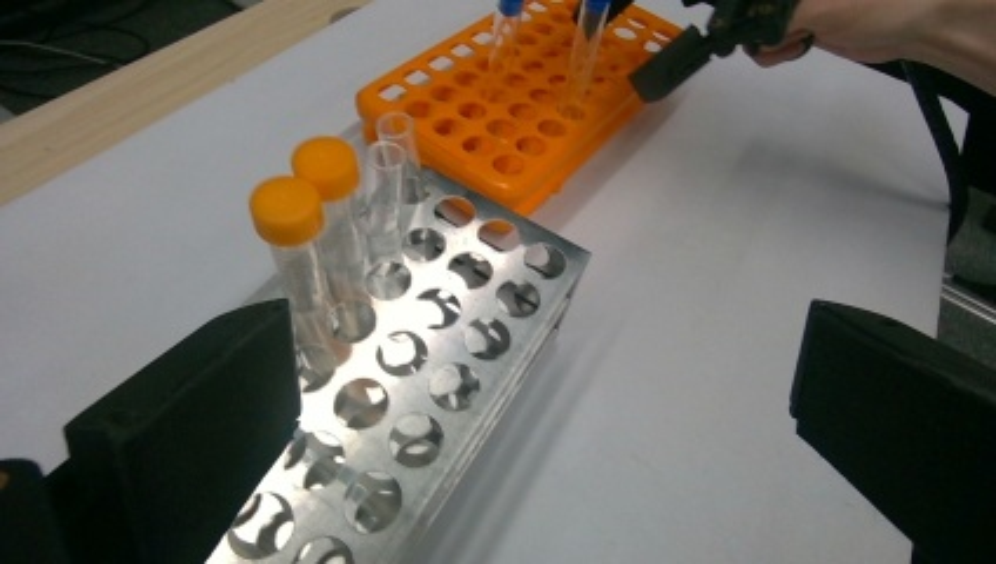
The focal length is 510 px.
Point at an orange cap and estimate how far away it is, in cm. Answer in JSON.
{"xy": [285, 205], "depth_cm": 15.4}
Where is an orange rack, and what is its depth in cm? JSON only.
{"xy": [496, 137], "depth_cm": 30.0}
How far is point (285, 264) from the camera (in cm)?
16.8
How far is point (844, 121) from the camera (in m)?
0.435
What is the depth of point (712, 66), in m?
0.459
